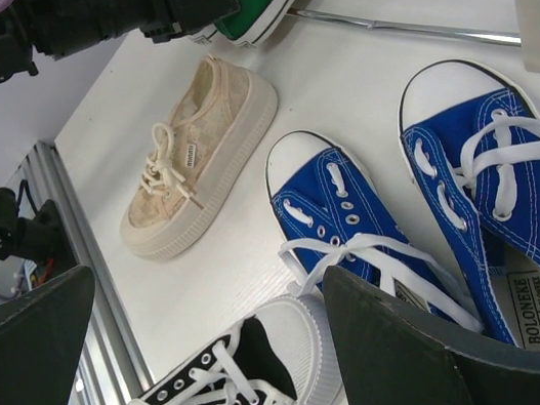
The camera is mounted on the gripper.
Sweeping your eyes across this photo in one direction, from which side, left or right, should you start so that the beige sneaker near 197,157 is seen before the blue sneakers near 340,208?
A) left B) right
A)

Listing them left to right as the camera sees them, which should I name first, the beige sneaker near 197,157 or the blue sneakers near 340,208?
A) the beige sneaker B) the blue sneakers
A)

